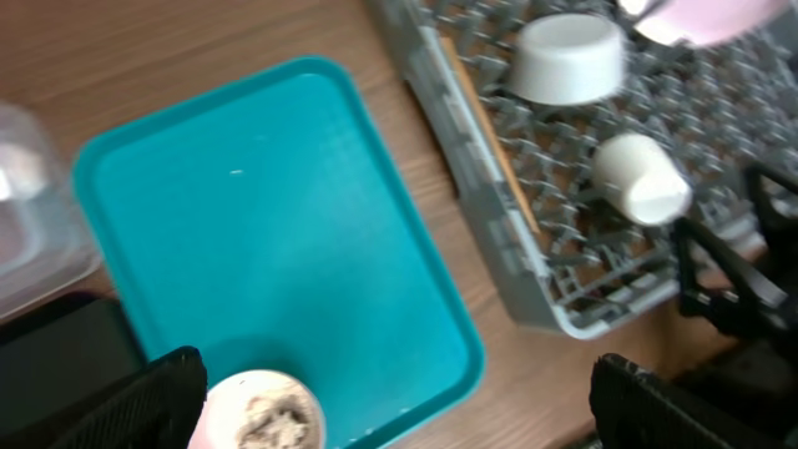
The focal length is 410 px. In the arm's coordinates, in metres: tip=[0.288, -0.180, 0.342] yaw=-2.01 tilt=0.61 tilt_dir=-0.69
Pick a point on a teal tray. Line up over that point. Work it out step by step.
Teal tray: at (276, 263)
Going straight down, the gripper lands at: (344, 298)
Error right in the picture ~ -0.072 m
Error up in the picture ~ 0.036 m
Picture right, in the arm's axes = (cos(yaw), sin(yaw)) = (cos(-2.01), sin(-2.01)) = (-0.425, -0.905)
Picture up, in the arm's axes = (-sin(yaw), cos(yaw)) = (0.905, -0.425)
Move = error right * picture right + error up * picture up = -0.072 * (-0.425, -0.905) + 0.036 * (0.905, -0.425) = (0.063, 0.050) m
Goal = tip + move = (0.288, -0.180) + (0.063, 0.050) = (0.351, -0.130) m
Length of the move = sqrt(0.063**2 + 0.050**2) = 0.080 m
Lined up before the move (within 0.02 m)? 0.080 >= 0.02, so no
